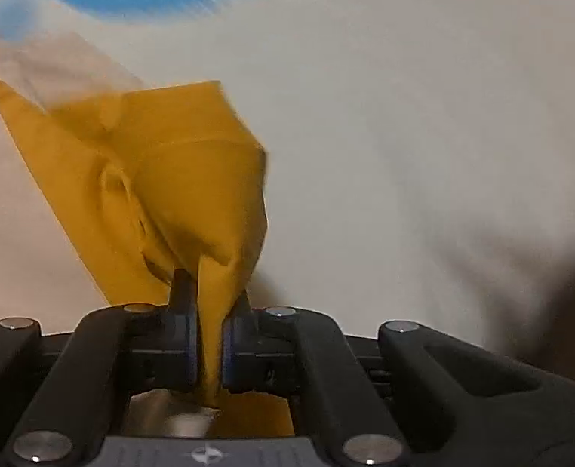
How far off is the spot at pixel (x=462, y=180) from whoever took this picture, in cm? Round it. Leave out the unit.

40

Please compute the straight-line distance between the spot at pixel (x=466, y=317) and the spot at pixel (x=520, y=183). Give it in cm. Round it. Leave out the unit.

14

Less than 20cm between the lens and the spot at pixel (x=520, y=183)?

no

